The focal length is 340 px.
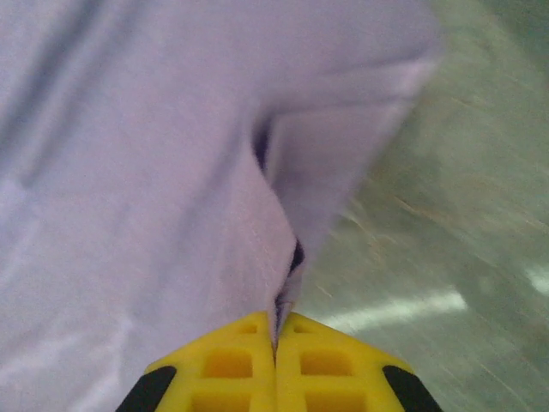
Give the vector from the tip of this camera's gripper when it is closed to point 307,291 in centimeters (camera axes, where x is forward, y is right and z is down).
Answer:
(7.2, 1.4, 0.8)

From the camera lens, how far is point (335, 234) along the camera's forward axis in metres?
0.154

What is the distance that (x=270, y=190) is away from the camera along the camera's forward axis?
0.154 meters

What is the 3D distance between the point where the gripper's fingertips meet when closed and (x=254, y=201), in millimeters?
74

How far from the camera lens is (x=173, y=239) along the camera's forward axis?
180mm

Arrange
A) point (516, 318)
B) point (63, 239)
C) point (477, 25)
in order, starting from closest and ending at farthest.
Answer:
point (477, 25)
point (516, 318)
point (63, 239)

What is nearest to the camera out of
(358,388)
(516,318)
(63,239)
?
(358,388)

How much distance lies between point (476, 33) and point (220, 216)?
0.129m

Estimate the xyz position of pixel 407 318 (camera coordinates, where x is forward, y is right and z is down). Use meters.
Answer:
(0.155, 0.060, 0.053)

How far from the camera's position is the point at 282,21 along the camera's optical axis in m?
0.135

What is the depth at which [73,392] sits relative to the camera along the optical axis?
0.241 meters

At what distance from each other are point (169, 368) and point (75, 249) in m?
0.173

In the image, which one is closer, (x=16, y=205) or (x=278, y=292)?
(x=278, y=292)

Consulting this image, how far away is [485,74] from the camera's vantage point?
12.1cm

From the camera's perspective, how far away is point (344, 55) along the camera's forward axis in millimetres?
132

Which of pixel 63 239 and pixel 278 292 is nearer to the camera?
pixel 278 292

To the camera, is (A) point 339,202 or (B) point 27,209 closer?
(A) point 339,202

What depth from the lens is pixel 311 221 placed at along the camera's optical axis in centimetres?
15.5

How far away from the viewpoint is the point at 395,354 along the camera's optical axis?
0.162 metres

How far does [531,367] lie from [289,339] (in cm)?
13.6

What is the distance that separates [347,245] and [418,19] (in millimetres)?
94

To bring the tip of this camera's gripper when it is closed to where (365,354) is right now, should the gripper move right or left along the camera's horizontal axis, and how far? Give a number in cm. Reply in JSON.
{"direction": "right", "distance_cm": 1.7}

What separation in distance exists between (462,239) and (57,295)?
24.0 cm

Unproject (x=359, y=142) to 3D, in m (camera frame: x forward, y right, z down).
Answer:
(0.139, 0.034, -0.025)

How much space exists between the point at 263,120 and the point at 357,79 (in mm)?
43

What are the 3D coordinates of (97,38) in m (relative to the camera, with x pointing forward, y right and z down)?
(0.160, -0.087, -0.080)

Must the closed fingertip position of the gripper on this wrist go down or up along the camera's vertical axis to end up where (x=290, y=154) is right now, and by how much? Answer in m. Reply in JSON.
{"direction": "up", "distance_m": 0.056}
